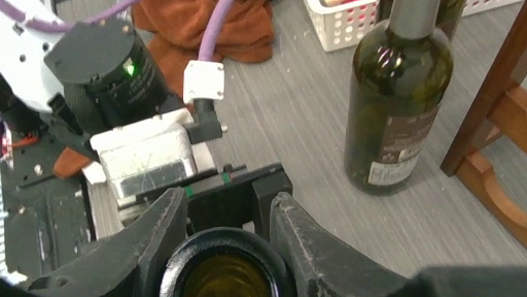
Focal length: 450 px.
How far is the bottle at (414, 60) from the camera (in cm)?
32.0
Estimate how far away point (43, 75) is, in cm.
31.9
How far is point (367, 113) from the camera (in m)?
0.36
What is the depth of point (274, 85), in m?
0.57
